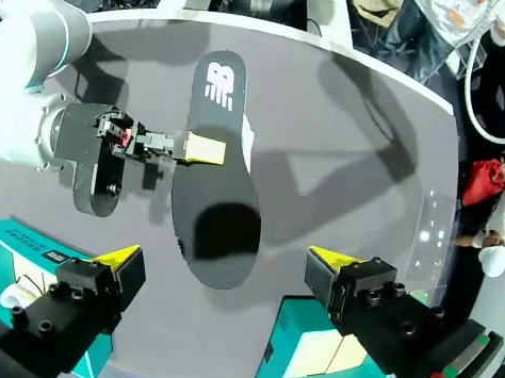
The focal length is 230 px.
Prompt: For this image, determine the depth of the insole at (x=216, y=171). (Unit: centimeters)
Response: About 22 cm.

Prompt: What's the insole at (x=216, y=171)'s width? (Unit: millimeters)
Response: Roughly 76 mm.

